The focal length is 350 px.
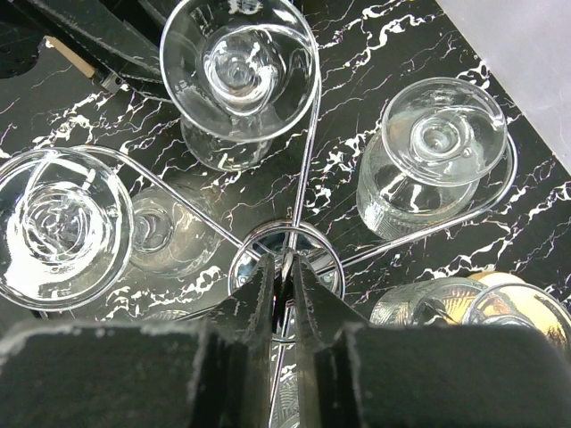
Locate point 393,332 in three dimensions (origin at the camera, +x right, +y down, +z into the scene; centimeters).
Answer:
(1.0, 1.1, 3.4)

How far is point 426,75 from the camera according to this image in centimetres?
52.3

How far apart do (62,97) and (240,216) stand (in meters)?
0.320

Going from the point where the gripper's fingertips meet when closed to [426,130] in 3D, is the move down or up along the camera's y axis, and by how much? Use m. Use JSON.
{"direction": "up", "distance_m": 0.060}

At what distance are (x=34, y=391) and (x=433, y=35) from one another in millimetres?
631

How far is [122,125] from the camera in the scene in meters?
0.509

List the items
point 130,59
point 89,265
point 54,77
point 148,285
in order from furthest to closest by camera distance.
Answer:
point 54,77, point 148,285, point 130,59, point 89,265

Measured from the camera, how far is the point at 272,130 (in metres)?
0.159

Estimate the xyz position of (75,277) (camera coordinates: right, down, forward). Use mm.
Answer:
(-92, 26, 149)

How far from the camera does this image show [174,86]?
0.509ft

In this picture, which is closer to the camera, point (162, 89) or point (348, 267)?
point (162, 89)

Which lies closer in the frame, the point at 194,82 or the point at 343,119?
the point at 194,82

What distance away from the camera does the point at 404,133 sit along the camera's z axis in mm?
163

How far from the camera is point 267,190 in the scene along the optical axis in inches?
19.73

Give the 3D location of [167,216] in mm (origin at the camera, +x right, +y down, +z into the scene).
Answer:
(-172, -2, 492)

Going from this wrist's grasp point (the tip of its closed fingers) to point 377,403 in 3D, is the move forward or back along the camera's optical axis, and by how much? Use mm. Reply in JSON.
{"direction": "back", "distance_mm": 115}

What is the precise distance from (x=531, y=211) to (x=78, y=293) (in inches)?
22.35

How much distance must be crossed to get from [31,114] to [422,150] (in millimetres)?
574

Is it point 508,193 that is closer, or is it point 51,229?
point 51,229

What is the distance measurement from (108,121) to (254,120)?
43.9 centimetres

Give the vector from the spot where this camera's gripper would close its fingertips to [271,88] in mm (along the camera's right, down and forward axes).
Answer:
(-6, -80, 15)

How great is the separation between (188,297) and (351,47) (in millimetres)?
438

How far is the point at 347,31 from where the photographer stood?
530 millimetres

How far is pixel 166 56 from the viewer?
6.03 inches

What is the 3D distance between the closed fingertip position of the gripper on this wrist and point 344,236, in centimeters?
35.5

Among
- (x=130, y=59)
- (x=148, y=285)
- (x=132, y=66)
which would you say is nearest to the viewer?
(x=130, y=59)

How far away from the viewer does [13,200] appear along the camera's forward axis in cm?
14.9
